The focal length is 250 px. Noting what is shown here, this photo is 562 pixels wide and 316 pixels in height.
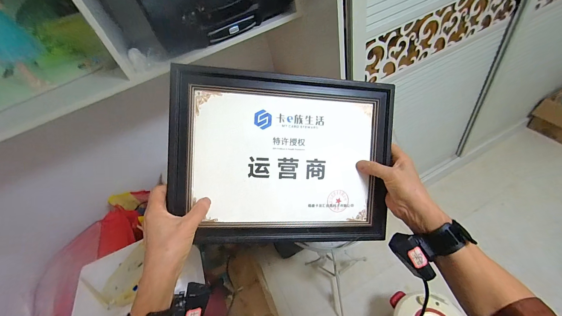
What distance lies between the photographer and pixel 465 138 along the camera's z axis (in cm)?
159.1

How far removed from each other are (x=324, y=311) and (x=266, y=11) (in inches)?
54.18

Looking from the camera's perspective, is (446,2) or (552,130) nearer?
(446,2)

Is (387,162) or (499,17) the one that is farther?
(499,17)

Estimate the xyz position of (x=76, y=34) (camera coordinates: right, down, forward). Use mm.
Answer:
(-635, -384, 767)

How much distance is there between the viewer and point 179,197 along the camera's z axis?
14.07 inches

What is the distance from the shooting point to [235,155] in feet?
1.249

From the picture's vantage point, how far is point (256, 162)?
0.385 metres

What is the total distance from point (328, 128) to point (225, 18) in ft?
1.695

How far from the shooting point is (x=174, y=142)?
0.353m

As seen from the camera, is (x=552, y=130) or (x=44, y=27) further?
(x=552, y=130)

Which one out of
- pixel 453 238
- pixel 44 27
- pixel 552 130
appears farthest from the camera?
pixel 552 130

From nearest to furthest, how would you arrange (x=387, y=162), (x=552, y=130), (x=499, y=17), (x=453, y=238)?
1. (x=453, y=238)
2. (x=387, y=162)
3. (x=499, y=17)
4. (x=552, y=130)

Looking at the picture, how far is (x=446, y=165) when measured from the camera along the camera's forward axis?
172.1 centimetres

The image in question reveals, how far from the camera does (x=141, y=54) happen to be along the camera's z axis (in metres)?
0.724

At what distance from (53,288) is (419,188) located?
1.524 meters

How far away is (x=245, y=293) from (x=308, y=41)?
1110mm

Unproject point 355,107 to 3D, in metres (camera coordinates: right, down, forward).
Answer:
(0.126, -0.084, 0.415)

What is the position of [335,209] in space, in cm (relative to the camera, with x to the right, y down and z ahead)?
(9.0, 8.5, 41.0)

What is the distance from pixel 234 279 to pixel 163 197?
1.021 metres

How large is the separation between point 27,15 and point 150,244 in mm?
884

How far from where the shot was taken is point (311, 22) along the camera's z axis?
0.800 m

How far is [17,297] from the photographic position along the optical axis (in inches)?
45.65
